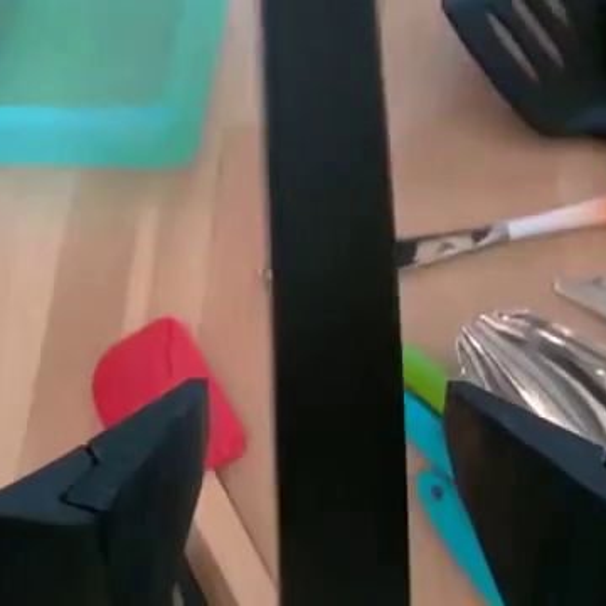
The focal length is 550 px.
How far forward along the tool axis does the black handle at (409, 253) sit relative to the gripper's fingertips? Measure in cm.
About 18.6 cm.

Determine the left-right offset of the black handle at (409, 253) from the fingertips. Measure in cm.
Probably 6.1 cm right.

